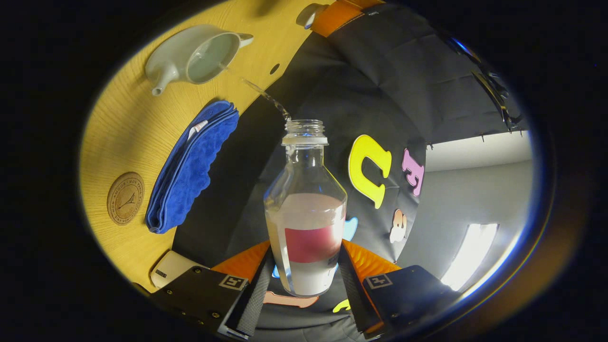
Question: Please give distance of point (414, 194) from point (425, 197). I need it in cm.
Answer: 182.8 centimetres

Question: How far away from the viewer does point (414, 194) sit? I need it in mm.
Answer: 913 millimetres

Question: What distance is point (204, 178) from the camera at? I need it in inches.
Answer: 12.3 inches

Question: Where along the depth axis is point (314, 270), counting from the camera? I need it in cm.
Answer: 9.8 centimetres

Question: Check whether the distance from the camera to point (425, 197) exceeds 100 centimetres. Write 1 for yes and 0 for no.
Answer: 1

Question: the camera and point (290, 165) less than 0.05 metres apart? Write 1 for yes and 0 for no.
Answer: 0

